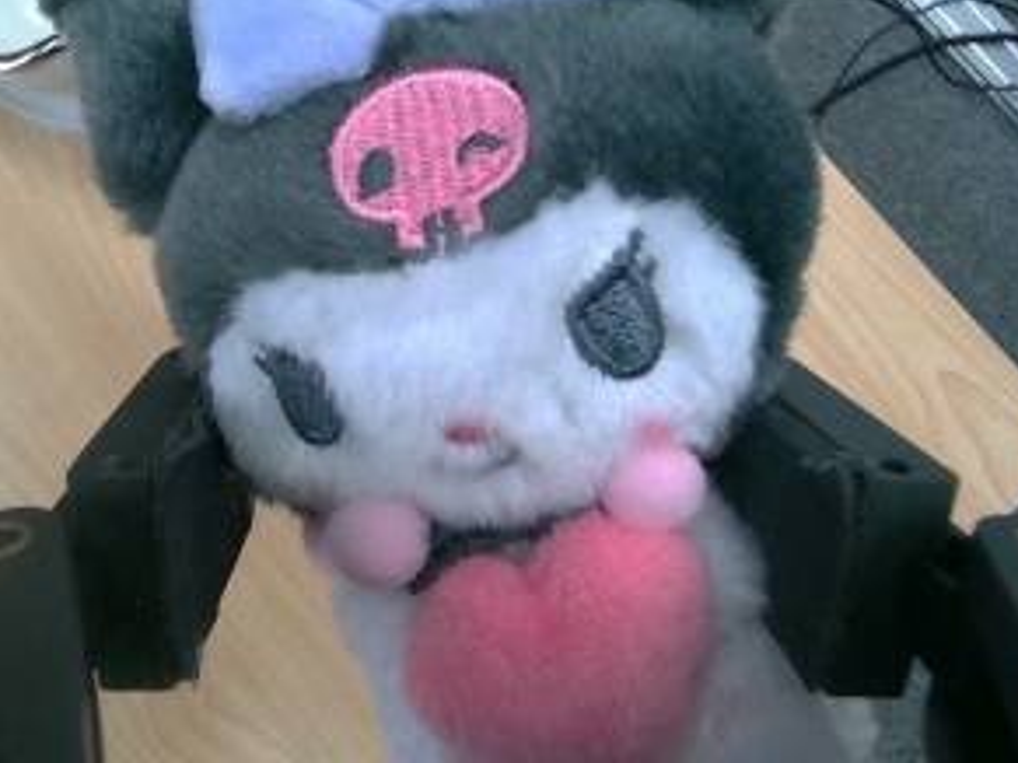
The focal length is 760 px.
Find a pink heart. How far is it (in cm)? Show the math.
Pixel: (557, 649)
Opposite edges: (411, 638), (711, 638)
Size in pixels = 711 - 411 = 300 px
Actual size: about 2.9 cm
Depth = focal length * actual size / size in pixels = 760 * 2.9 / 300 = 7.3 cm
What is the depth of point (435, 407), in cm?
7.1
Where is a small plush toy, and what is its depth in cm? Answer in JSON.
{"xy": [449, 148], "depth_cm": 6.6}
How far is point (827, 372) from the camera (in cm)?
34.9
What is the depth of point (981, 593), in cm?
6.1
